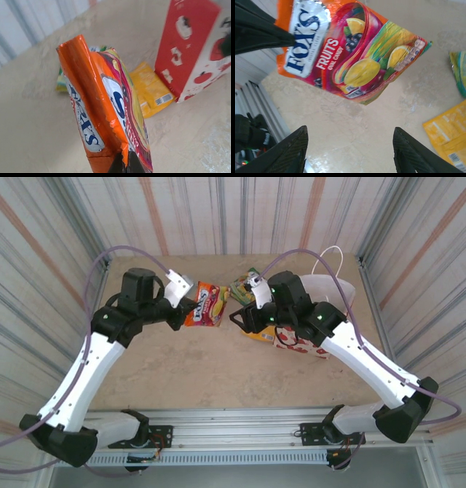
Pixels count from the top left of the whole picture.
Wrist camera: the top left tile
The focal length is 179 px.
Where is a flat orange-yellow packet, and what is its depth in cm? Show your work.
Location: (155, 90)
Endpoints: (131, 72), (161, 110)
Apparent size = sqrt((161 - 131)^2 + (110 - 72)^2) = 48 px
Real size: about 13.3 cm
Depth = focal length * real size / apparent size = 179 * 13.3 / 48 = 49.6 cm
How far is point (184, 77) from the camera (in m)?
0.386
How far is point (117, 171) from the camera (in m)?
0.072
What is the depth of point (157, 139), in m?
0.414
